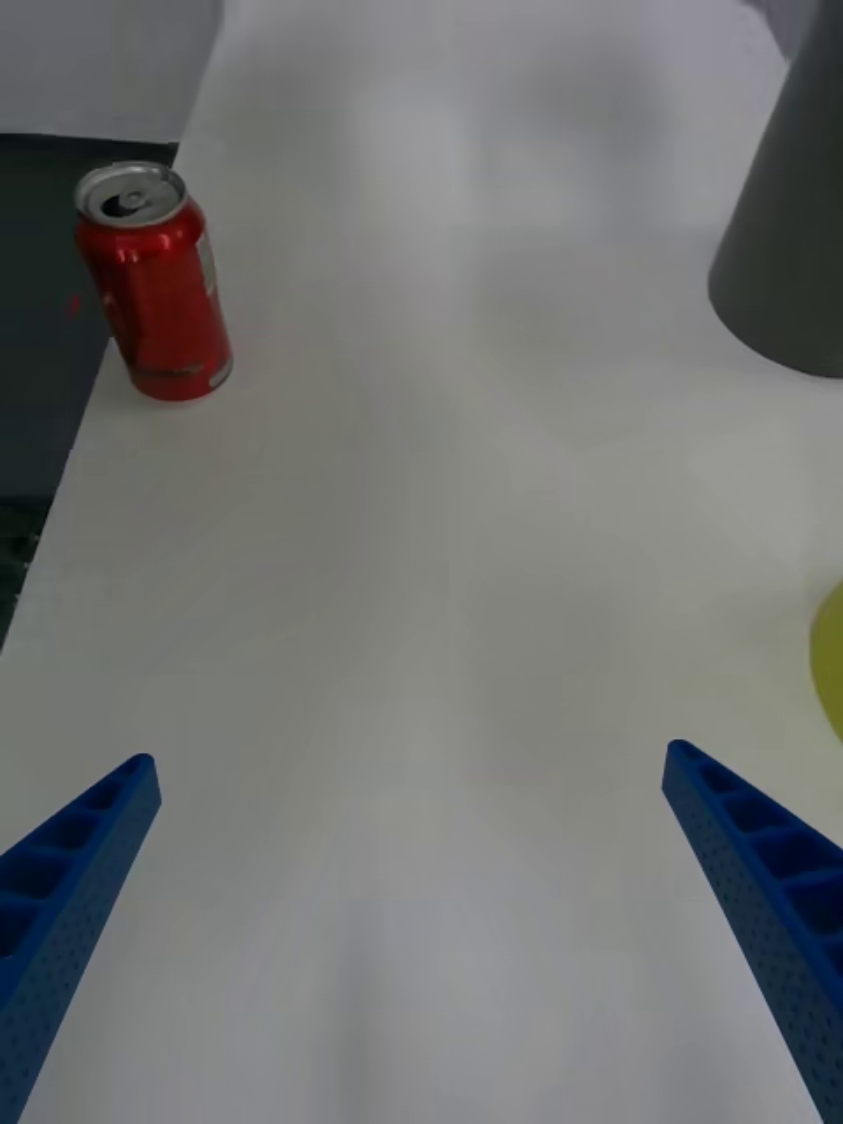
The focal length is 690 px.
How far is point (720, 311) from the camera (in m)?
0.537
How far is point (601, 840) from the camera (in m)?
0.331
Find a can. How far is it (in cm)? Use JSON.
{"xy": [155, 281], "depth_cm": 35.8}
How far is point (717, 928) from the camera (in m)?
0.315
